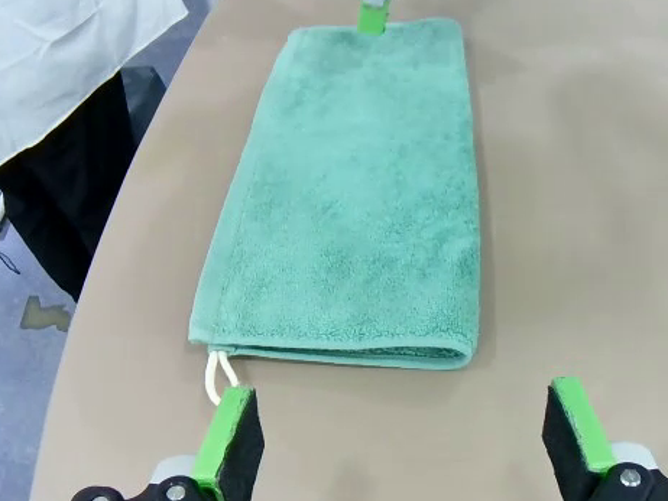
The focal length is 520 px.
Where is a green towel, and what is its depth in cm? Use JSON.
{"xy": [343, 262], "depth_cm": 33.8}
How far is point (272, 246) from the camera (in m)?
0.344
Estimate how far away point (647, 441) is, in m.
0.270
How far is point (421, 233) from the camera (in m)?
0.349
